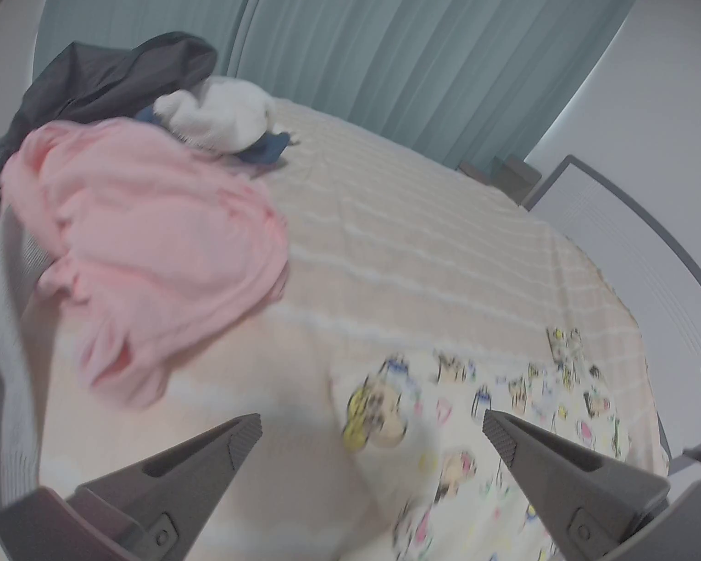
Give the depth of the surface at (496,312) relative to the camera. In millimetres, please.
The surface at (496,312) sits 318 millimeters from the camera.
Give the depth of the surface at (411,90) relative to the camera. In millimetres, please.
The surface at (411,90) sits 999 millimeters from the camera.
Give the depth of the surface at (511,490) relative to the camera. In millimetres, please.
The surface at (511,490) sits 131 millimeters from the camera.
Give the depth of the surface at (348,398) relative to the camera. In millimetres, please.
The surface at (348,398) sits 158 millimeters from the camera.
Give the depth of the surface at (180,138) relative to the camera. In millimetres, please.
The surface at (180,138) sits 176 millimeters from the camera.
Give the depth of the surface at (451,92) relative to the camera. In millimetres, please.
The surface at (451,92) sits 995 millimeters from the camera.
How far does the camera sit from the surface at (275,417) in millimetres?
The camera is separated from the surface at (275,417) by 136 millimeters.
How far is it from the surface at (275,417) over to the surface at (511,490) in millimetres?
Measured in 3D, the distance from the surface at (275,417) to the surface at (511,490) is 210 millimeters.
